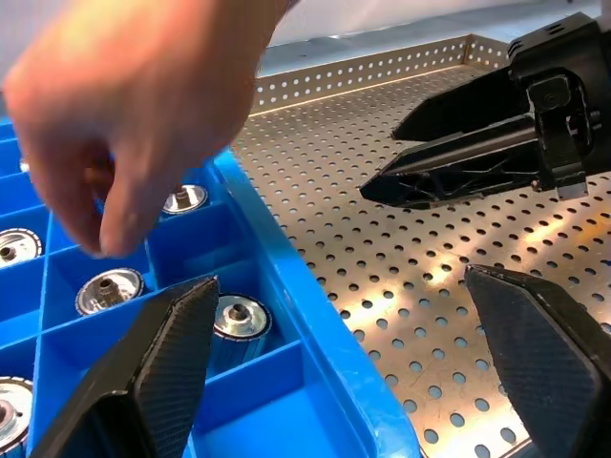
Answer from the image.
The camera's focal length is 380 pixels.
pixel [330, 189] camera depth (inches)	13
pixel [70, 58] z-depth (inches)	4
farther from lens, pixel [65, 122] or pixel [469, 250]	pixel [469, 250]
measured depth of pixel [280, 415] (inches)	7
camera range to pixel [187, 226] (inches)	9
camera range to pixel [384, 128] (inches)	16
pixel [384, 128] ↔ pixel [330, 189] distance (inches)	5
